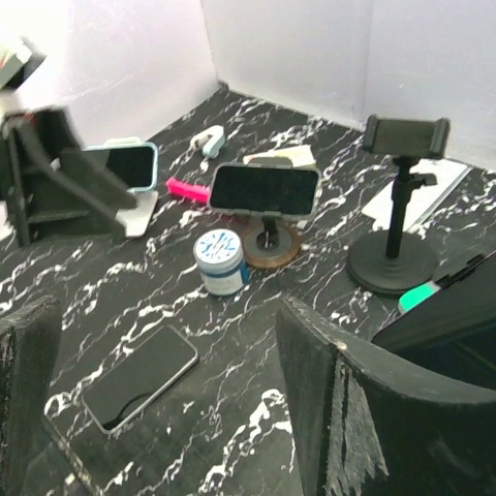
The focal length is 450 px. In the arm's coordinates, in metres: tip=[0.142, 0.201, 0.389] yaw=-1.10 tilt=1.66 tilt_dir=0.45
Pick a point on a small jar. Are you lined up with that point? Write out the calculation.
Small jar: at (217, 250)
Where the gripper would land if it went straight down: below the picture
Offset right in the picture ≈ -0.024 m
Offset up in the picture ≈ 0.327 m
Picture right, in the arm's axes = (cos(yaw), sin(yaw)) = (cos(-1.10), sin(-1.10)) = (0.454, -0.891)
Picture up, in the arm's axes = (-sin(yaw), cos(yaw)) = (0.891, 0.454)
Move = offset right × picture right + offset up × picture up = -0.024 × (0.454, -0.891) + 0.327 × (0.891, 0.454) = (0.280, 0.170) m
New position = tip + move = (0.142, 0.201) + (0.280, 0.170) = (0.422, 0.371) m
Distance to move = √(0.280² + 0.170²) = 0.328 m
Lined up (within 0.02 m)? 0.328 ≥ 0.02, so no
